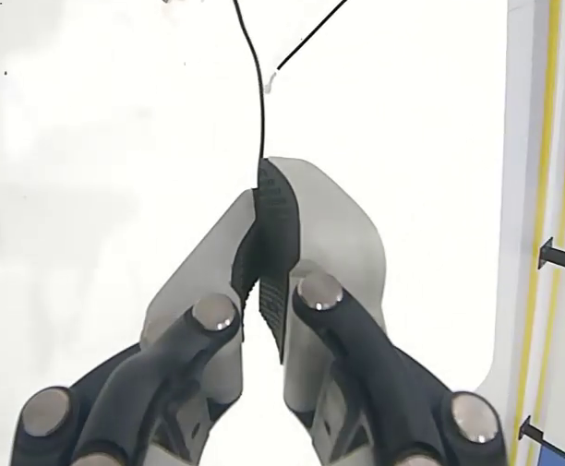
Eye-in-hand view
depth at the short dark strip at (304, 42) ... 283 millimeters
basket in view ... Nope
